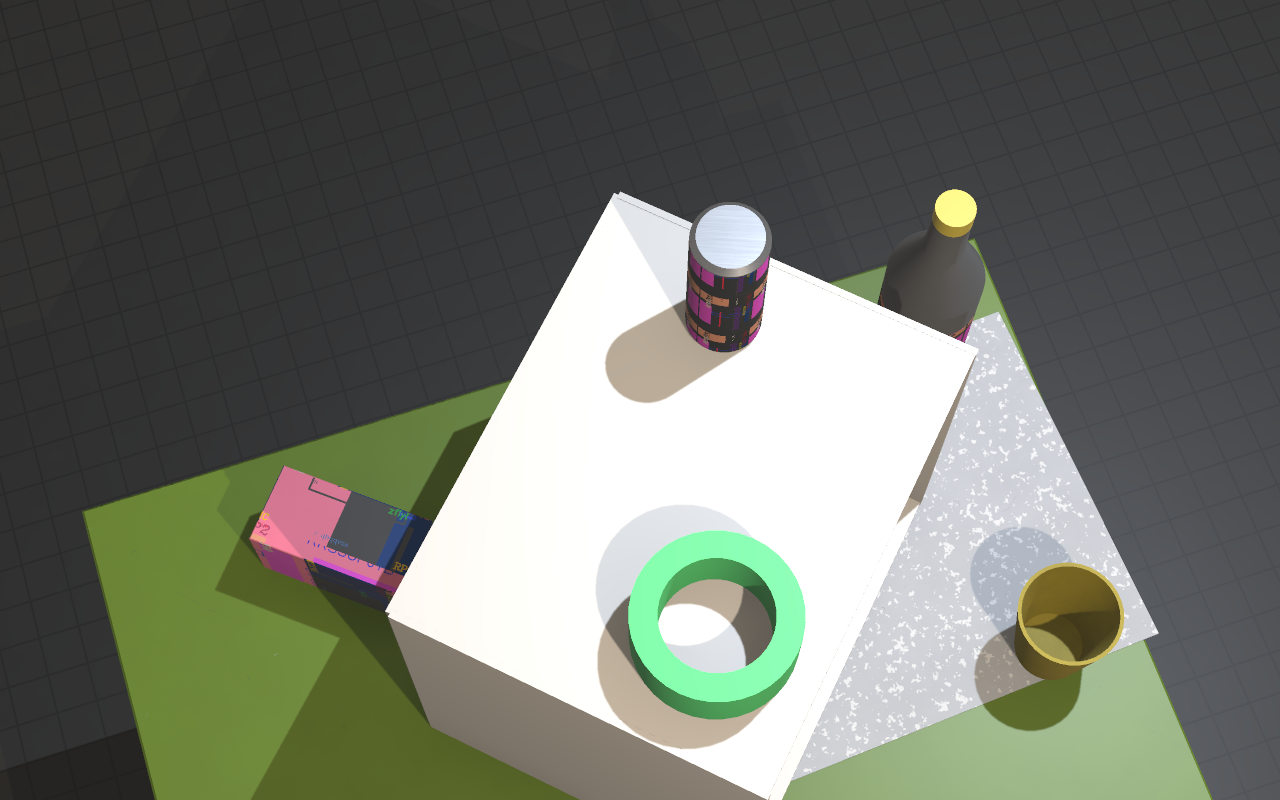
Query: Does the roll of tape surpass 0.2 m in width? Return JSON.
Result: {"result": false}
Query: I need the width of the can. Use m. Return JSON.
Result: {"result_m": 0.05}
Query: What depth would a depth sensor at the camera report for the cup, in m? Return JSON.
Result: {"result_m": 1.79}
